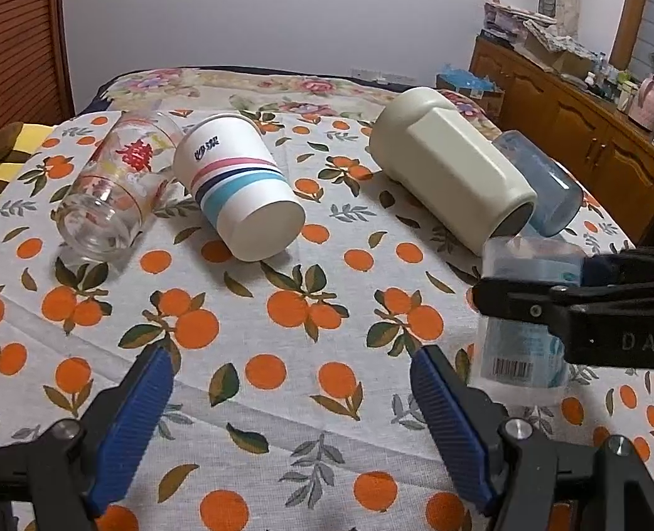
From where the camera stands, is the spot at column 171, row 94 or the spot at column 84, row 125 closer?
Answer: In the comparison between the spot at column 171, row 94 and the spot at column 84, row 125, the closer to the camera is the spot at column 84, row 125.
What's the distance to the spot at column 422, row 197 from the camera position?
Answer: From the viewpoint of this photo, the spot at column 422, row 197 is 30.0 cm away.
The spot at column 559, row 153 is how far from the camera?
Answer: The z-distance from the camera to the spot at column 559, row 153 is 149.8 cm.
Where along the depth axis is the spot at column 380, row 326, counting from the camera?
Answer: The depth at the spot at column 380, row 326 is 22.6 cm.
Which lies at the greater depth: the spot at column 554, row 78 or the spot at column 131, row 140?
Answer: Between the spot at column 131, row 140 and the spot at column 554, row 78, the one that lies farther from the camera is the spot at column 554, row 78.
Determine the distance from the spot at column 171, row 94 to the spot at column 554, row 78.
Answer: distance from the spot at column 171, row 94 to the spot at column 554, row 78 is roughly 167.2 cm
